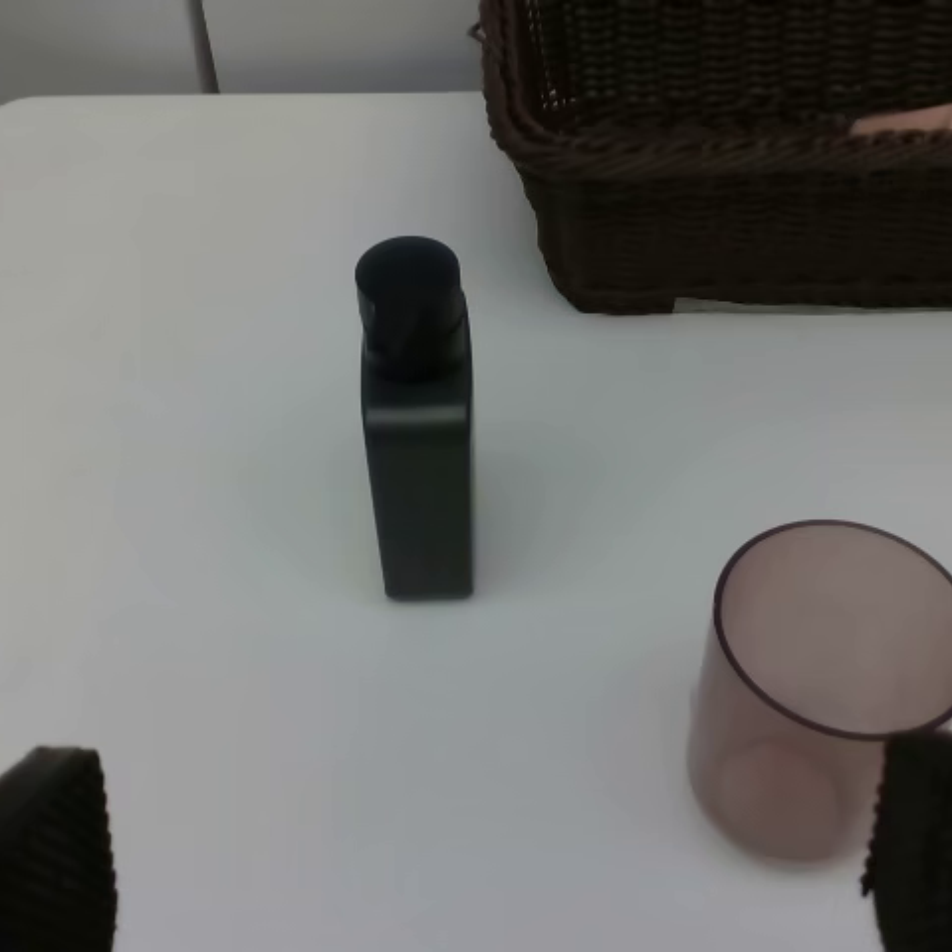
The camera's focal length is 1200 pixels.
Is the gripper's right side, from the camera's view, the side facing the mauve cup? Answer: Yes
Does the right side of the frame lie nearer to the dark basket near (683, 149) than the left side does? Answer: Yes
Suppose the mauve cup moved straight down the image without any sideways drift. Would it end up in the right half of the frame? Answer: Yes
